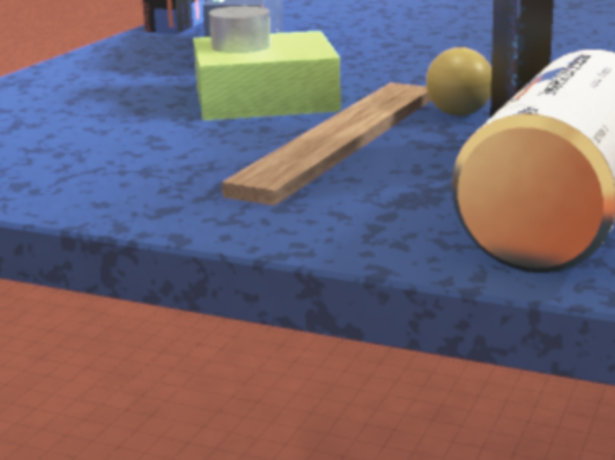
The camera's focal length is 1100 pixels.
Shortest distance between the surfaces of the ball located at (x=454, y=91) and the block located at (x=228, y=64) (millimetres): 51
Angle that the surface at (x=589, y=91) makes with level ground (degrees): 19
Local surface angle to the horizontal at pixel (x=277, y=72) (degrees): 90
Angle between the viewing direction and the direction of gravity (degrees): 68
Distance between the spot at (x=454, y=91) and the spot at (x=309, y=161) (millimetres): 117
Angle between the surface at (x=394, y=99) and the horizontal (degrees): 1
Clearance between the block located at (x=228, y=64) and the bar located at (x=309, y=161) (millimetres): 13
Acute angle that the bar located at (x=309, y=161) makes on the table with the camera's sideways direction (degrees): 62
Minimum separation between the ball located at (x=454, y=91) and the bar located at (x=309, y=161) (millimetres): 10
